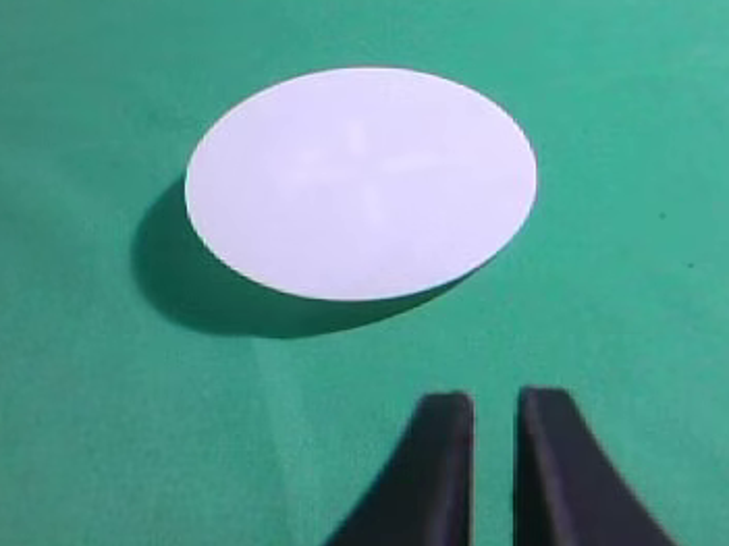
Q1. need distance the flat round white plate at (362,179) to the spot at (570,488)
No need to be exact. Say it as you would aloud.
A1. Two hundred sixty-three millimetres

Q2. Which is the more distant of the flat round white plate at (362,179) and the spot at (233,393)?
A2. The flat round white plate at (362,179)

Q3. Could you check which is nearer to the camera, the spot at (318,3) or the spot at (34,364)?
A3. The spot at (34,364)

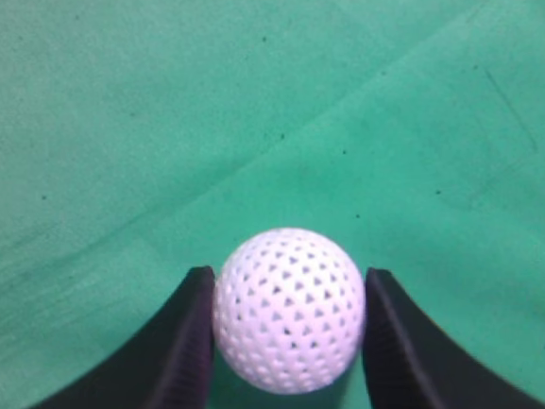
Q4. need distance the spot at (221,167) to the spot at (349,77)
No need to be exact. Say it as you would aloud.
A4. Forty-six millimetres

Q5. Which is the more distant of the spot at (530,146) and the ball at (290,310)?
A5. The spot at (530,146)

